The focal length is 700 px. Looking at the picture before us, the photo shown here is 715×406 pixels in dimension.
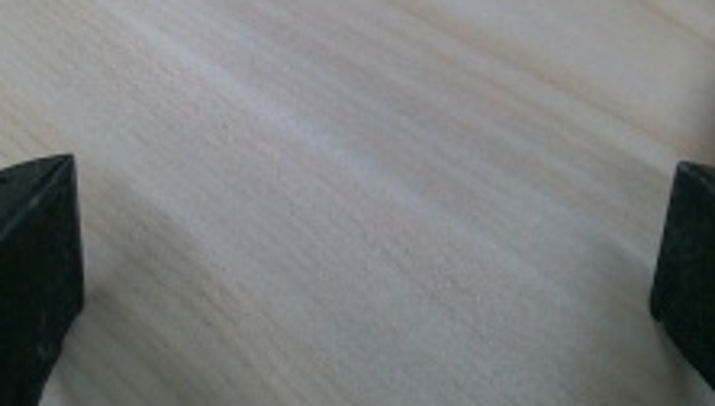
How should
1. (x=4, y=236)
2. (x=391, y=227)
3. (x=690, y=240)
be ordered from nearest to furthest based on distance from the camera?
(x=4, y=236), (x=690, y=240), (x=391, y=227)

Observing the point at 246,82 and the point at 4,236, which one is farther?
the point at 246,82

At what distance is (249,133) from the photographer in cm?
11.3

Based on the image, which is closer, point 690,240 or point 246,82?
point 690,240

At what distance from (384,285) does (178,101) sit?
45 mm

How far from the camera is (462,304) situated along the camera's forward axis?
0.105 metres

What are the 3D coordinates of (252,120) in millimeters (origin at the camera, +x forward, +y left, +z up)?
(114, 17, 14)

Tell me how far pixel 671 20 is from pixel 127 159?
9.9cm

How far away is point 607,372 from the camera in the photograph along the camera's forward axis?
0.337ft

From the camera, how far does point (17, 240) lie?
69 mm

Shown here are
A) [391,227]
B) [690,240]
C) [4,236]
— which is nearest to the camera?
[4,236]

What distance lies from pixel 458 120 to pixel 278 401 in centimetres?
5.3

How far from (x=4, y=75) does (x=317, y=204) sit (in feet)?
0.192

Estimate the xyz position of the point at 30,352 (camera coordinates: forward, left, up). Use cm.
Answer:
(7.4, 3.5, -1.6)

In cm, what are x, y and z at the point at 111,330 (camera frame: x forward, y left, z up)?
(9.9, 3.5, -1.8)

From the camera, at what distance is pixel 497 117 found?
0.386ft

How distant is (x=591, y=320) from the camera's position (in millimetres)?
105

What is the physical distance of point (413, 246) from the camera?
108mm

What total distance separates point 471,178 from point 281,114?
0.032 metres

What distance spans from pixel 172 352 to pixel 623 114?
0.268ft

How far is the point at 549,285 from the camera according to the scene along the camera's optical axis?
10.7cm

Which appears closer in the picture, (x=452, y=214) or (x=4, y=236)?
(x=4, y=236)

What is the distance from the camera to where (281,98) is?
0.116 metres
